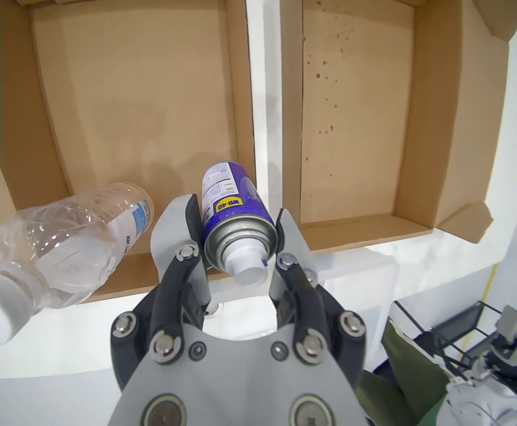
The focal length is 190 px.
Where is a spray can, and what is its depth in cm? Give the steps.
Position in the image: (239, 231)
Edge pixels: (203, 225), (272, 221)
Size in the image = sqrt((272 - 203)**2 + (225 - 221)**2) = 69 px
Physical size ~ 4.0 cm
Depth = focal length * physical size / size in the image = 190 * 4.0 / 69 = 11.0 cm
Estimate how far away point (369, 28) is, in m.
0.227
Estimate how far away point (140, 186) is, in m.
0.230
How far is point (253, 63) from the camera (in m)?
0.216
